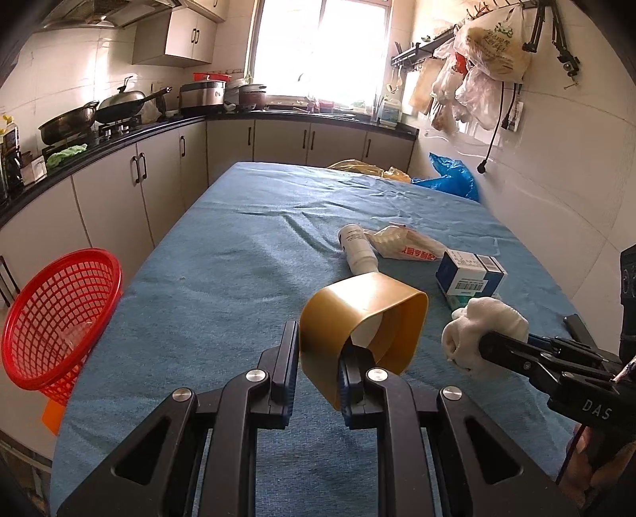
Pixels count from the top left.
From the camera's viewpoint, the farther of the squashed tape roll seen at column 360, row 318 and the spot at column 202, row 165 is the spot at column 202, row 165.
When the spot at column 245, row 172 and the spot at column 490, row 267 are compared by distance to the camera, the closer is the spot at column 490, row 267.
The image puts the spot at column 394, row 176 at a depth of 90.5cm.
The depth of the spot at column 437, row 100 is 88.7cm.
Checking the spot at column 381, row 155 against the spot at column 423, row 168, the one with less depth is the spot at column 423, row 168.
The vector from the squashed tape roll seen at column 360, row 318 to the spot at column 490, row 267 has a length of 21.0cm.
